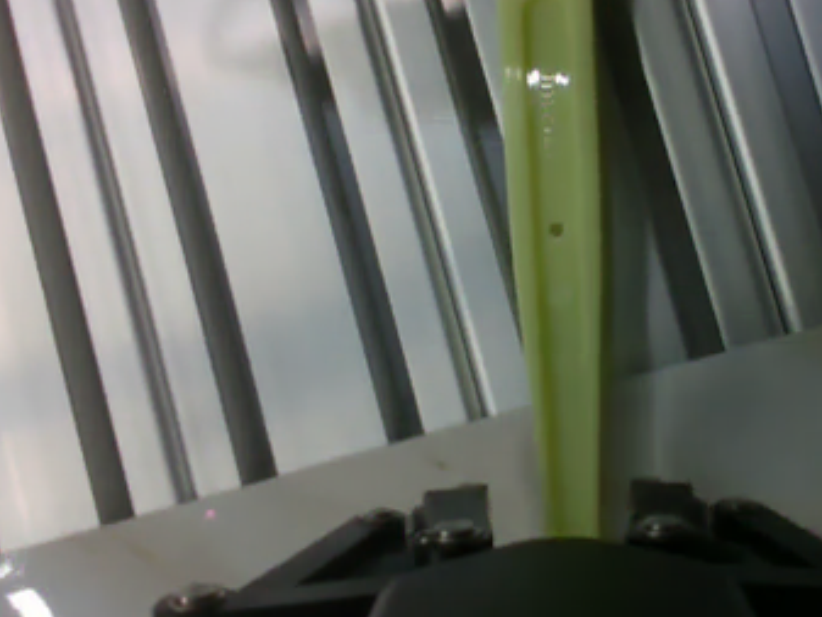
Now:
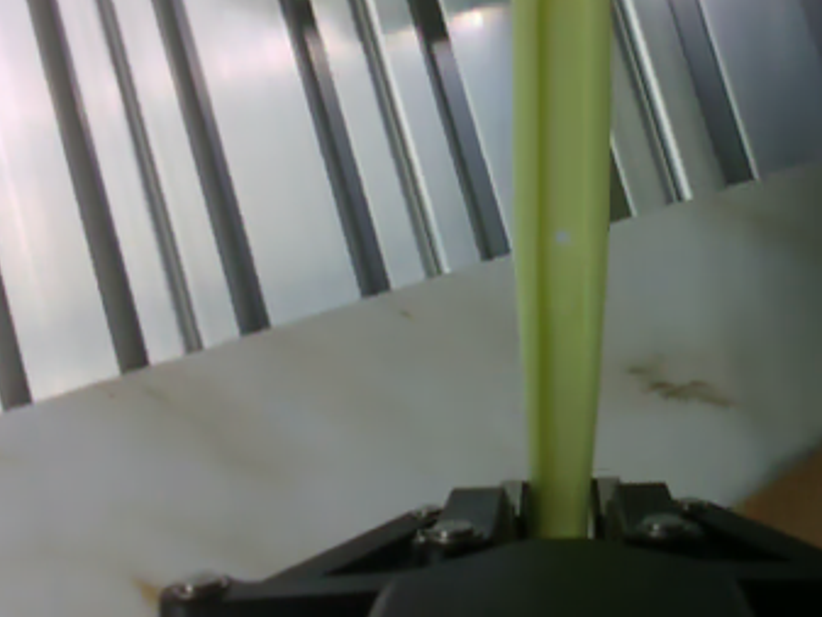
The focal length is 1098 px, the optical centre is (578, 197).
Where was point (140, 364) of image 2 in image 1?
[122, 513]
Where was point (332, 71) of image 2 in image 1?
[354, 162]
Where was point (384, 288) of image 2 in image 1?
[414, 430]
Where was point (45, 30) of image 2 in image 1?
[11, 104]
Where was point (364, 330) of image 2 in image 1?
[389, 482]
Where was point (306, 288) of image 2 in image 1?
[319, 428]
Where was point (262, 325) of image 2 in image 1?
[266, 471]
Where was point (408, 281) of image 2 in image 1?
[445, 423]
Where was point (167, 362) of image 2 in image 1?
[153, 513]
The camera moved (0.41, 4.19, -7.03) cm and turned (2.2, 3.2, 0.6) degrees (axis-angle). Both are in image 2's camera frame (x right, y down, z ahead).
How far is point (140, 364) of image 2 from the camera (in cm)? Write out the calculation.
Same point in image 1: (122, 513)
Lens distortion: small
With the camera's turn undone = (122, 513) rotated by (-2.2, -3.2, -0.6) degrees = (46, 573)
Shift in y = 573 - 364 = 209 px
Pixels from centre = 573 - 197 = 376 px
Depth = (focal length × move down - pixels from centre × move ahead) / shift = (1098 × 4.19 - 376 × (-7.03)) / 209 = (4600.62 - (-2643.28)) / 209 = 7243.9 / 209 = 34.7 cm
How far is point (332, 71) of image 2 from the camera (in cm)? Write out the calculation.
Same point in image 1: (354, 162)
Lens distortion: small
With the camera's turn undone = (354, 162) rotated by (-2.2, -3.2, -0.6) degrees = (289, 207)
Shift in y = 207 - 71 = 136 px
Pixels from centre = 207 - 197 = 10 px
Depth = (focal length × move down - pixels from centre × move ahead) / shift = (1098 × 4.19 - 10 × (-7.03)) / 136 = (4600.62 - (-70.3)) / 136 = 4670.92 / 136 = 34.3 cm
